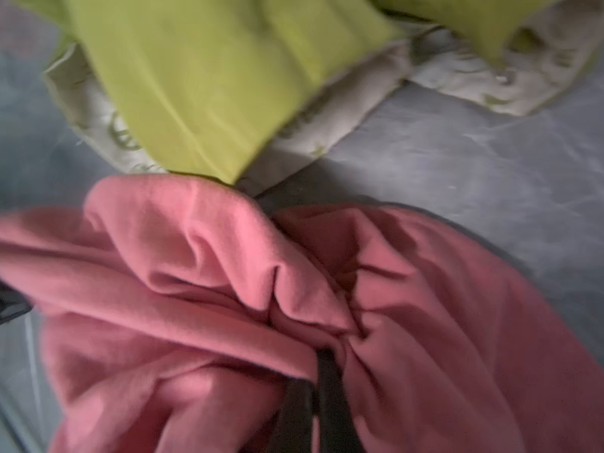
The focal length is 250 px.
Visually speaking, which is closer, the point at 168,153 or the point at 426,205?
the point at 168,153

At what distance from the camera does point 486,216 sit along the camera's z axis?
0.112 meters

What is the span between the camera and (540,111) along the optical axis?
106 millimetres

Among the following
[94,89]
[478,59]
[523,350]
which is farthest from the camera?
[94,89]

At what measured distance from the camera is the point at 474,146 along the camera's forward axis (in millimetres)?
115

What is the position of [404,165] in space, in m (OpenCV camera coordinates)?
(0.053, -0.029, 0.127)

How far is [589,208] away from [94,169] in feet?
1.085

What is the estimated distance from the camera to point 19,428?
0.779 ft

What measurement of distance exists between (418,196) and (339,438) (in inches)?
3.95

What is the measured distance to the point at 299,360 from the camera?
3.30 inches

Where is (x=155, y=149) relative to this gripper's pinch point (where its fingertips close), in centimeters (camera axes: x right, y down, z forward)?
(-5.8, -7.5, 0.1)

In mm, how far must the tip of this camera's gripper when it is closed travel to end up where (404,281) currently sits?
46

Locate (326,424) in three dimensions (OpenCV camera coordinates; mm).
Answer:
(6, 45, 63)

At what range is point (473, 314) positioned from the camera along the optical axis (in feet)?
0.304

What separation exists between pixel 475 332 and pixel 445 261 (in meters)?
0.025

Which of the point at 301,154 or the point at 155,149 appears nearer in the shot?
the point at 155,149

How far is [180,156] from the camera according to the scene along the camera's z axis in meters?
0.094

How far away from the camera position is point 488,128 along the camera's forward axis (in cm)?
11.4

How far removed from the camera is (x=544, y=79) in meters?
0.107

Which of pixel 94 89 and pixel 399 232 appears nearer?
pixel 399 232

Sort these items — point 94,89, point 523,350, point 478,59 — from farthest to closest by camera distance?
point 94,89
point 478,59
point 523,350

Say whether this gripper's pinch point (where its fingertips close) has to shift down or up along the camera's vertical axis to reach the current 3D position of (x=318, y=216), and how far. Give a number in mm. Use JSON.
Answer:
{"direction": "up", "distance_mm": 52}

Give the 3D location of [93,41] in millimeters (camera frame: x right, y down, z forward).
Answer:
(-77, -64, 95)

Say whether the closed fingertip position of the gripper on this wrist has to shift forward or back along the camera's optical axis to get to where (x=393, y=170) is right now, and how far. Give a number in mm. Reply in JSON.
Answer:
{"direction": "forward", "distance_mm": 33}

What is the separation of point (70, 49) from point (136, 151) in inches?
2.39

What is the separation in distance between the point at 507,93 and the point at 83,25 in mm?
177

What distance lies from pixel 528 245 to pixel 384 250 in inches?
2.44
